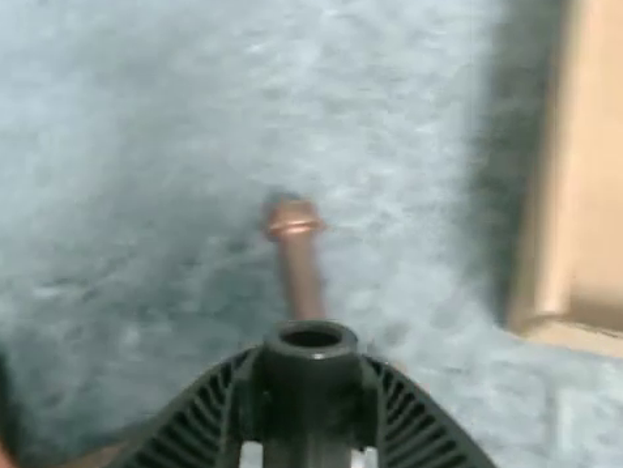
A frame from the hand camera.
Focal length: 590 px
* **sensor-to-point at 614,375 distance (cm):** 17.7
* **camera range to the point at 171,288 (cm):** 20.6
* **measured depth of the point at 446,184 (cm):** 20.4
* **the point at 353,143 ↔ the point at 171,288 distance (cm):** 8.2
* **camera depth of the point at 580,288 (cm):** 18.4
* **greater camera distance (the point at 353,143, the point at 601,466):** point at 353,143
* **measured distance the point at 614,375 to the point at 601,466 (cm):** 2.7
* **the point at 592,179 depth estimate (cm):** 19.5
